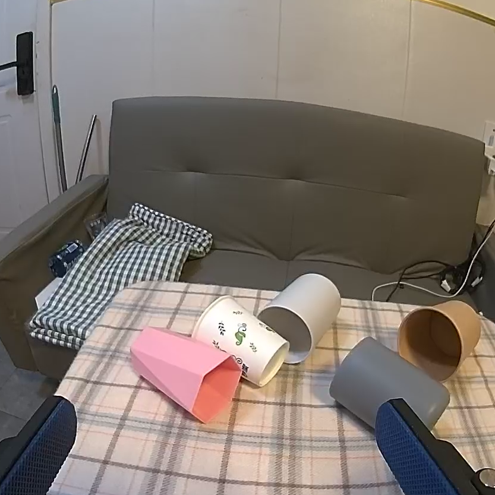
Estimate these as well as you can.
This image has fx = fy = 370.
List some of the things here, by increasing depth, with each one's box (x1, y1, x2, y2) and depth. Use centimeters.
1. pink cup: [130, 327, 241, 423]; 29.3 cm
2. light gray cup: [330, 337, 450, 430]; 29.9 cm
3. white patterned paper cup: [191, 295, 289, 386]; 35.6 cm
4. light gray cup: [258, 273, 341, 364]; 36.5 cm
5. brown cup: [398, 301, 481, 382]; 41.6 cm
6. checkered cloth: [30, 203, 213, 350]; 94.8 cm

